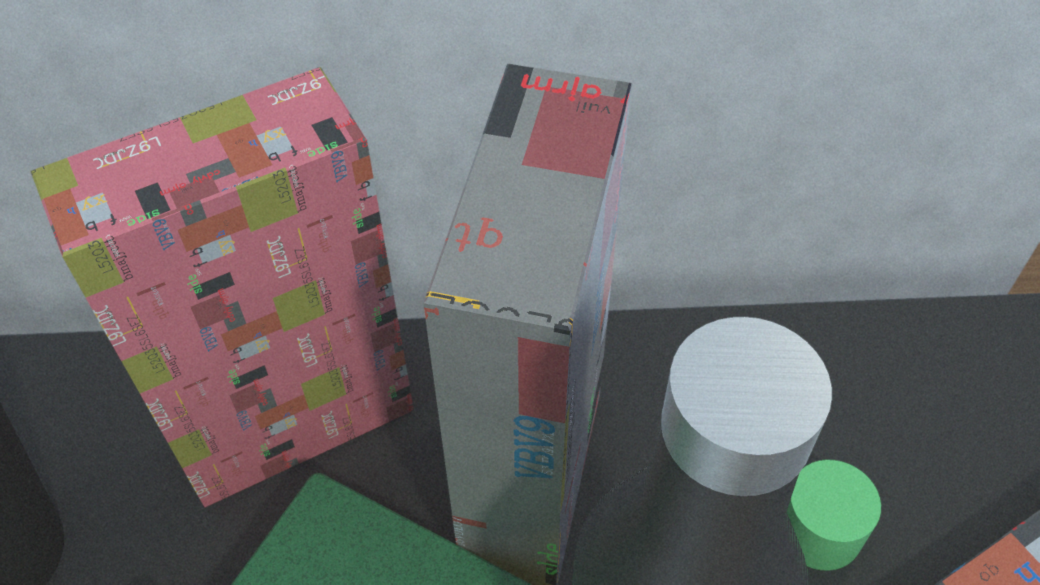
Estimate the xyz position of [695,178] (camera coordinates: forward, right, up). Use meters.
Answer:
(0.905, 0.146, 0.095)

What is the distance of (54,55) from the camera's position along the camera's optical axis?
2.523ft

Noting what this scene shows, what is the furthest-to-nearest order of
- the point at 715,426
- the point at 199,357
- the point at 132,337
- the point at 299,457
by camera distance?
the point at 299,457
the point at 199,357
the point at 132,337
the point at 715,426

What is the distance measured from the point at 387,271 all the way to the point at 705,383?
0.20 m

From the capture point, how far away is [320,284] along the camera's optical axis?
370 mm

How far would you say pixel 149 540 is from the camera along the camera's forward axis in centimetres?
43.1

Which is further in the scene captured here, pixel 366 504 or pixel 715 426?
pixel 366 504

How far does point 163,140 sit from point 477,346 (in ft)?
0.40

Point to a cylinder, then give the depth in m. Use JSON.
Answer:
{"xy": [833, 513], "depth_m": 0.406}

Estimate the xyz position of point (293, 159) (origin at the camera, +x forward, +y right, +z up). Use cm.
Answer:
(32.5, -6.8, 4.0)

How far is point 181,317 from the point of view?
0.35 m

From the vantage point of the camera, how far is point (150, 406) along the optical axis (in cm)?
37.4

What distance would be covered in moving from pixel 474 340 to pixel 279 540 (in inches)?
6.02

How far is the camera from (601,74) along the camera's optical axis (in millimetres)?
806

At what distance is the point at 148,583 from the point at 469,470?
15.8 cm

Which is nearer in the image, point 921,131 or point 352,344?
point 352,344

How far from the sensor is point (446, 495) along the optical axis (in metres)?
0.44

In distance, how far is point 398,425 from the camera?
461 mm
